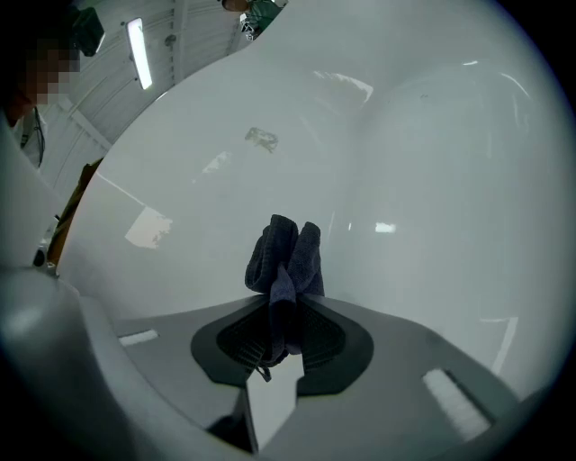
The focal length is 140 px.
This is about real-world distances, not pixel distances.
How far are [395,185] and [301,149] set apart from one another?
0.660ft

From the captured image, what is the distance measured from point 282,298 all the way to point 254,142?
0.821 feet

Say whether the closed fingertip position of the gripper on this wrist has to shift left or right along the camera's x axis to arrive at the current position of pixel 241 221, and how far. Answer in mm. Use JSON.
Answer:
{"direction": "left", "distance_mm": 68}

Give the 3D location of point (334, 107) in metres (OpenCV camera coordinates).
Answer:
(0.127, -0.334, 0.288)

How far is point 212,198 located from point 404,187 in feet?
1.130

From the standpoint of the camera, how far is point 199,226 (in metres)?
0.191

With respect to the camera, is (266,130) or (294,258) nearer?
(294,258)

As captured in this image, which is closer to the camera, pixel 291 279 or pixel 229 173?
pixel 291 279

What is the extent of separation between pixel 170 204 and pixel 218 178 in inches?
3.38

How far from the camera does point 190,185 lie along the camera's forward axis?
7.10 inches

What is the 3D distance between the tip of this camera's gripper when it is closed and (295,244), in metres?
0.043

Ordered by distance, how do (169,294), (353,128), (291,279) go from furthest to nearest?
(353,128) → (169,294) → (291,279)

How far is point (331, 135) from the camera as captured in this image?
27.6 centimetres

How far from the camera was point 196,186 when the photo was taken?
0.605ft

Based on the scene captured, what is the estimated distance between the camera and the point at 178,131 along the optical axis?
0.167 meters

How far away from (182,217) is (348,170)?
1.083 feet

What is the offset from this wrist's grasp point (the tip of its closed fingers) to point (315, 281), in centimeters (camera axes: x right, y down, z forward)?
(3.0, -0.9, 0.2)

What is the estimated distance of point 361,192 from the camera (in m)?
0.259

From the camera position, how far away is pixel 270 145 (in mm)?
229

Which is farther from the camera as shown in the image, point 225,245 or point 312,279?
point 225,245

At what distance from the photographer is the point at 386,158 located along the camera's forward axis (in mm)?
241

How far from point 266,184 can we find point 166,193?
0.165 meters

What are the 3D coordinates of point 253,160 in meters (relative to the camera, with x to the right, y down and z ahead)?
(-0.060, -0.119, 0.216)

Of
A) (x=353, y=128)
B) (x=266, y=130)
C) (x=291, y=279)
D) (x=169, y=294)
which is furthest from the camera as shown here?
(x=353, y=128)

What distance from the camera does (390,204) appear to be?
0.746 ft

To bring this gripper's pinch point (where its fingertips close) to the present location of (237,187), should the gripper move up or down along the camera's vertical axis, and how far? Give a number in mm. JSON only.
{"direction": "up", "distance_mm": 120}

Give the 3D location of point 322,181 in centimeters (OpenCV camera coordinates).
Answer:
(7.0, -9.8, 26.3)
